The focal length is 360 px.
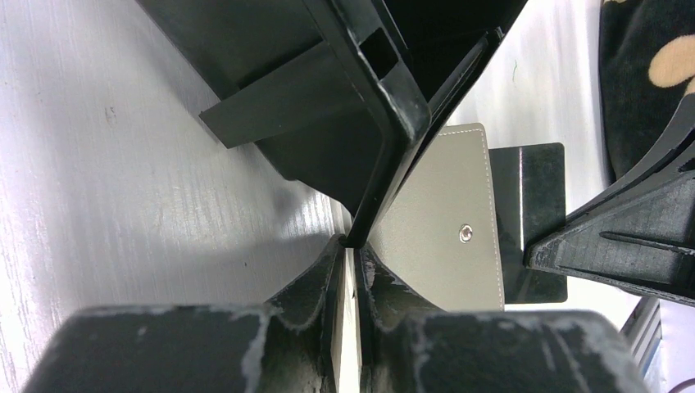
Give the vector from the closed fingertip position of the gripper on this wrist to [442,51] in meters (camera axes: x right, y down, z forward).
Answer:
(0.042, -0.084, 0.008)

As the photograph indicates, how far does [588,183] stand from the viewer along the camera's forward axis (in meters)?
0.366

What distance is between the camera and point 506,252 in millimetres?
185

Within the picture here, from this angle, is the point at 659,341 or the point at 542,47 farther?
the point at 659,341

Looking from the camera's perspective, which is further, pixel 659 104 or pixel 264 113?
pixel 659 104

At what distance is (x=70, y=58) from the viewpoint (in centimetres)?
9.3

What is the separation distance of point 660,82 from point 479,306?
1.109 ft

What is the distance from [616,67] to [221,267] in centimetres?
44.3

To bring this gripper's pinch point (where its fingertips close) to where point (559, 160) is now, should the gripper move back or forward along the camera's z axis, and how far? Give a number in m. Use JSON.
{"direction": "forward", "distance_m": 0.027}

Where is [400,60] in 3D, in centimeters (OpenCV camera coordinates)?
(0.9, -2.6, 6.7)

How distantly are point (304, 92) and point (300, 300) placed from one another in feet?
0.153

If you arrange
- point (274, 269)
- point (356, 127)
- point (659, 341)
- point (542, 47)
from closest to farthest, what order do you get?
point (356, 127) < point (274, 269) < point (542, 47) < point (659, 341)

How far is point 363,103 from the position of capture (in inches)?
2.63

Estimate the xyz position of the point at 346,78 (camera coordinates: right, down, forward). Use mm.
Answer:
(-1, -23, 69)

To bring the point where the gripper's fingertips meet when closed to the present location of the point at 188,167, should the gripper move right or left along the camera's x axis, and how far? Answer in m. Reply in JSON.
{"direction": "left", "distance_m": 0.051}

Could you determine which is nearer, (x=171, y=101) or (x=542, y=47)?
(x=171, y=101)

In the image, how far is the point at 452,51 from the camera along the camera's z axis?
5.98 inches

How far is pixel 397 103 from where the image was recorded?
2.58 inches

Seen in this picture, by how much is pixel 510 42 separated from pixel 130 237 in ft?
0.876

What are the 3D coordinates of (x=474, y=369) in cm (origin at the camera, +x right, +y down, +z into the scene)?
(1.0, 1.5, 3.0)

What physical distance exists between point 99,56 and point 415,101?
0.090 m

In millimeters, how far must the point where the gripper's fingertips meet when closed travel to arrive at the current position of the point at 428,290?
46

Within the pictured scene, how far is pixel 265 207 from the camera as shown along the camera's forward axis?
12.9 cm

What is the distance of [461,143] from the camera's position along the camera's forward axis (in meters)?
0.166

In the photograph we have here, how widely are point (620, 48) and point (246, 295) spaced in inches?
17.71

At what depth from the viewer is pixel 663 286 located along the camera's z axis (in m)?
0.165

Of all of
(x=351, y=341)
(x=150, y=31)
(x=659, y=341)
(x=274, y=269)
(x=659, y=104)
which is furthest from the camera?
(x=659, y=341)
